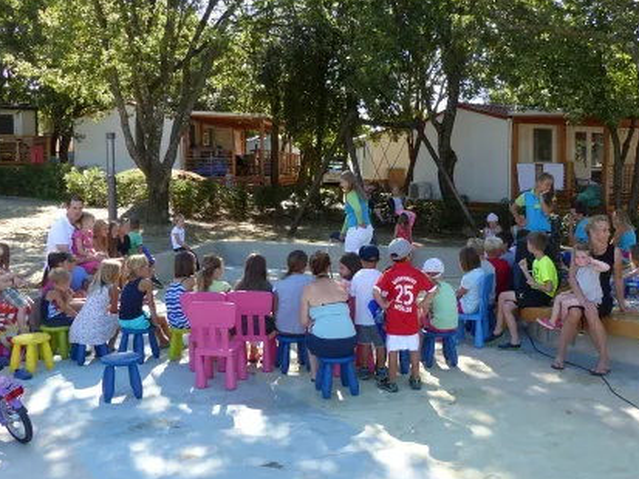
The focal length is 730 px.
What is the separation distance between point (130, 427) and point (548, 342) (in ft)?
14.7

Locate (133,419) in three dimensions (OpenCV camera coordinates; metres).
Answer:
(-1.34, 1.30, 5.39)

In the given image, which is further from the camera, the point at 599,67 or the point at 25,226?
the point at 25,226

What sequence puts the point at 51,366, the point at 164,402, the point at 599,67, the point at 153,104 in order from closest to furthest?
the point at 164,402 → the point at 51,366 → the point at 599,67 → the point at 153,104

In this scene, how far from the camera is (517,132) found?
2185 cm

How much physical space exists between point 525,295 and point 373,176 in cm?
2074

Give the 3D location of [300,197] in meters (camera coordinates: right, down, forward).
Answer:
(-0.51, -1.20, 20.51)

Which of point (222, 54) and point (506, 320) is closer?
point (506, 320)

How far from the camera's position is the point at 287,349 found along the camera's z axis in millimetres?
6593

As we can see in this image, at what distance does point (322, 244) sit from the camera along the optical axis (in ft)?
44.5

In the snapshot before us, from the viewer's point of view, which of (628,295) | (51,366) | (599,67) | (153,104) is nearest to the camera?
(51,366)

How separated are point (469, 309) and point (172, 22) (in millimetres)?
9823

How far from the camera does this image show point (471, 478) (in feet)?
14.1

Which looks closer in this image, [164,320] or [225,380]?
[225,380]

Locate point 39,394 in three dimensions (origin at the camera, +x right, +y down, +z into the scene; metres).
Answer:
(-2.26, 1.25, 6.05)

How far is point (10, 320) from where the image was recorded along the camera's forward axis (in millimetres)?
6788

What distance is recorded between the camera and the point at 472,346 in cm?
755

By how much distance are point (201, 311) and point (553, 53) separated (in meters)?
8.45

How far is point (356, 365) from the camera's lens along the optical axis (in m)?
6.66

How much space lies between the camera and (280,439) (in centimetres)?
494

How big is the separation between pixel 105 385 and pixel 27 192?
65.7 feet

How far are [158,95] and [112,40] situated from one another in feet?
8.50

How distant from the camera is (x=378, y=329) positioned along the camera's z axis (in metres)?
6.32
